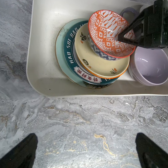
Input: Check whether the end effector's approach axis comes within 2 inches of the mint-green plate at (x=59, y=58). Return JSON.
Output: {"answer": false}
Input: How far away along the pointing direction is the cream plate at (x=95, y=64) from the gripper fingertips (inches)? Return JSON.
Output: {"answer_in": 7.4}
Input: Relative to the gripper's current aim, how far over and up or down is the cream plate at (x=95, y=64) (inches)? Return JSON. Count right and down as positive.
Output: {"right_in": 0.9, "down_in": -0.2}
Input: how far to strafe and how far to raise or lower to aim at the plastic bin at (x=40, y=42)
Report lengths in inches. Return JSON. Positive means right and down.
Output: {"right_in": -4.7, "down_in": -2.0}
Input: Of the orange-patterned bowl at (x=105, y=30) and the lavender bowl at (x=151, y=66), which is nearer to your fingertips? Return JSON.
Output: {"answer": "orange-patterned bowl"}
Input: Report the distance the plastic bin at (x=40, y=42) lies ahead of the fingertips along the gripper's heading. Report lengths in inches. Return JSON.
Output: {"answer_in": 9.0}
